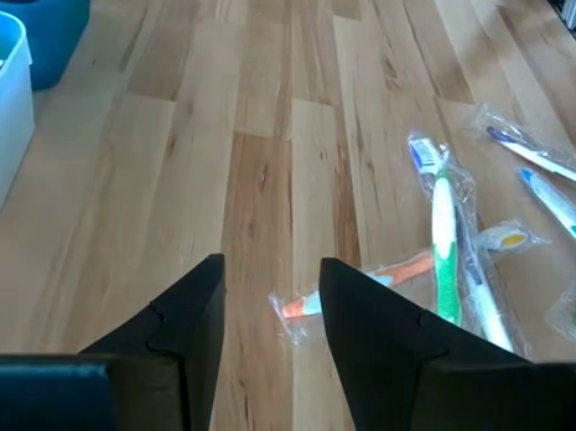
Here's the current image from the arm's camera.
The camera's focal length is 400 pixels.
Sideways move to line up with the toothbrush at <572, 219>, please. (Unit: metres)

0.236 metres right

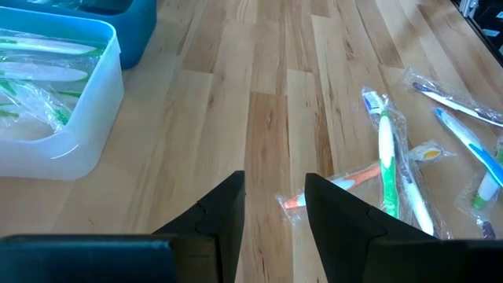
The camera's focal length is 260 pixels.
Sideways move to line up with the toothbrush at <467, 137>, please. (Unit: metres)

0.238 metres right

